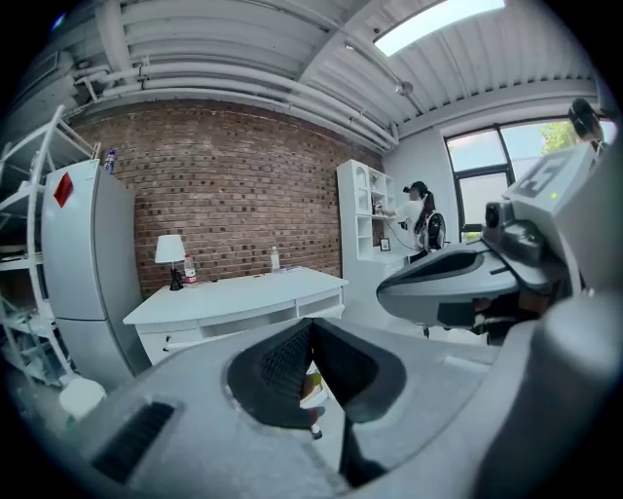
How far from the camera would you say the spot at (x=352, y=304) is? 1.68 meters
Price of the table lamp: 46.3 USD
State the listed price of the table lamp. The table lamp is listed at 46.3 USD.
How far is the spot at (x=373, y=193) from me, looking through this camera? 1.79 meters
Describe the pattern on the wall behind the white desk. The wall has a pattern of reddish-brown bricks laid in rows with lighter mortar lines.
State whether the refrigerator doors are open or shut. Shut
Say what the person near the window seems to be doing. The person seems to be standing at the white shelving unit, perhaps handling or arranging something on it.
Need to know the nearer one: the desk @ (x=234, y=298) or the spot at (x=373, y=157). the desk @ (x=234, y=298)
